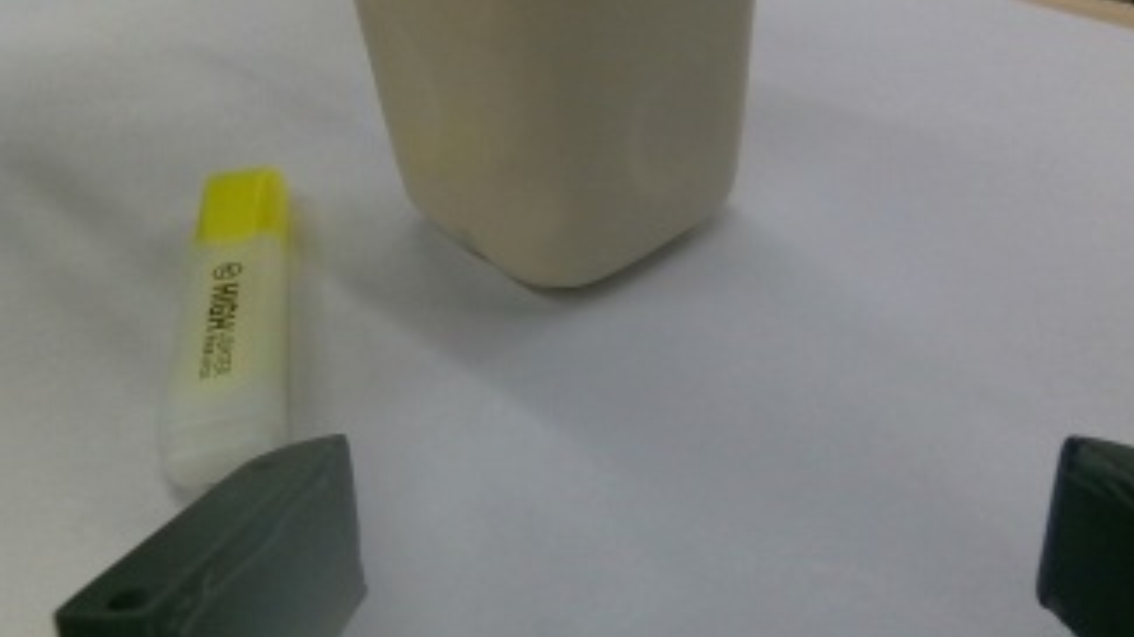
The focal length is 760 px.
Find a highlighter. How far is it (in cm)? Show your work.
Location: (225, 414)
Endpoints: (182, 327), (283, 330)
Size in pixels = √((283 - 182)² + (330 - 327)²) = 101 px
Physical size ≈ 2.3 cm
Depth = focal length × physical size / size in pixels = 760 × 2.3 / 101 = 17.3 cm
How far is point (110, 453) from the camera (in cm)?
17.1
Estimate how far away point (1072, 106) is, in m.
0.278
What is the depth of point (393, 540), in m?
0.153
